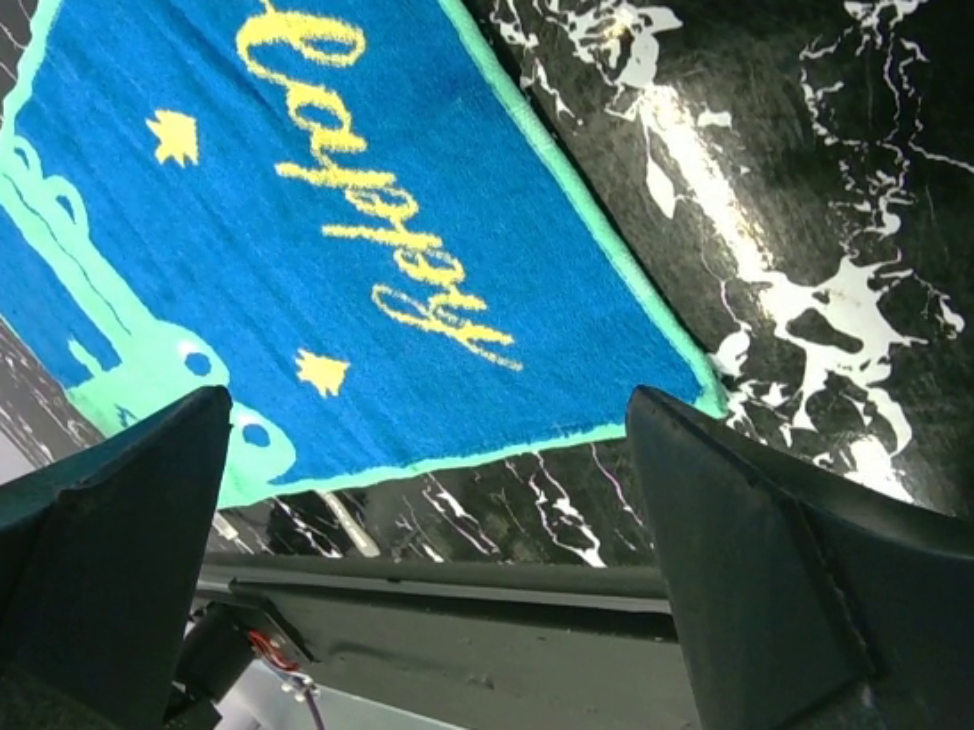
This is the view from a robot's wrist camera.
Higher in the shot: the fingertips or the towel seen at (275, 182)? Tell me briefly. The towel seen at (275, 182) is higher in the shot.
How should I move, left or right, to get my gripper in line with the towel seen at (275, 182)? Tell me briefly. I'd say left.
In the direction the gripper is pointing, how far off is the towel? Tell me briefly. Roughly 123 mm ahead of the tips.
